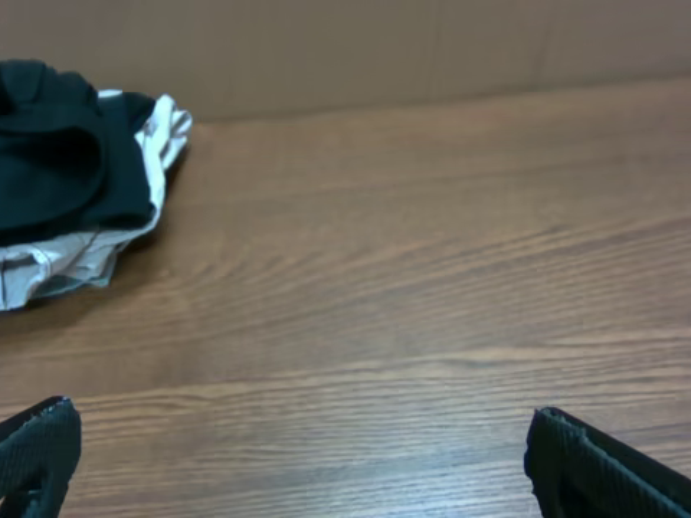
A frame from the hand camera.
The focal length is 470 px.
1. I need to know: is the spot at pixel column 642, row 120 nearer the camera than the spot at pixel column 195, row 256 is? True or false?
False
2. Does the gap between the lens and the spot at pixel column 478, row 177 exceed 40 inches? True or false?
False
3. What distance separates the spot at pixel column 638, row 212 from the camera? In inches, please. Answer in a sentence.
The range from the camera to the spot at pixel column 638, row 212 is 18.7 inches.
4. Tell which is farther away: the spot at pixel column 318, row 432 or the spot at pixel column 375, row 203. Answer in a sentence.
Between the spot at pixel column 375, row 203 and the spot at pixel column 318, row 432, the one that lies farther from the camera is the spot at pixel column 375, row 203.
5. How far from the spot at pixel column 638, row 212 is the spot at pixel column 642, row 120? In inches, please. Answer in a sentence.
A string stretched from the spot at pixel column 642, row 120 to the spot at pixel column 638, row 212 would measure 7.3 inches.
